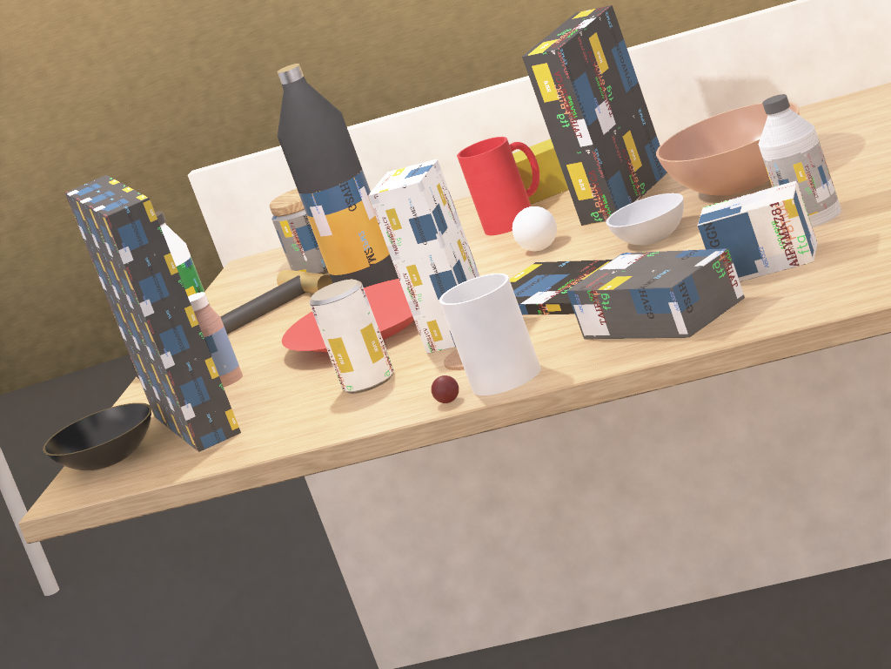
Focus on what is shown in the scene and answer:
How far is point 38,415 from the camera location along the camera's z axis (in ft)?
22.037

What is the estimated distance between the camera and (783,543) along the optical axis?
4.604 meters

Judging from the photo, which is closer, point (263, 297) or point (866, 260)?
point (866, 260)

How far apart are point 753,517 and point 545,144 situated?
633 mm

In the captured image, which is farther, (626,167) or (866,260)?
(626,167)

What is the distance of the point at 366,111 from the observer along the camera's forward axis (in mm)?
6705

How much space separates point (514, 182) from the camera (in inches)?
168.14

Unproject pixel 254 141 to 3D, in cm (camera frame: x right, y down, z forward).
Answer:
(-39.4, -39.8, 674.3)

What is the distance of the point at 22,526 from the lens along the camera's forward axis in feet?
12.617

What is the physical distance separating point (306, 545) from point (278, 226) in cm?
116.6

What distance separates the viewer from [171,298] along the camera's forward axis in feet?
12.506

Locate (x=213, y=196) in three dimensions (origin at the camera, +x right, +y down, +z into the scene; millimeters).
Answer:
(-327, -194, 4601)

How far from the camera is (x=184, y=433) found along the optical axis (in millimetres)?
3890

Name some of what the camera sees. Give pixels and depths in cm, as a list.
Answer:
- box (424, 244): 385.3 cm
- ball (534, 228): 411.7 cm

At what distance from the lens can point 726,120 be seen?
418.7 centimetres

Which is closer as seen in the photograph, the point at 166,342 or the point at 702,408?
the point at 166,342

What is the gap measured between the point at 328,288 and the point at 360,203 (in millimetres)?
349

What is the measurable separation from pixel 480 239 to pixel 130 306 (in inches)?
23.67
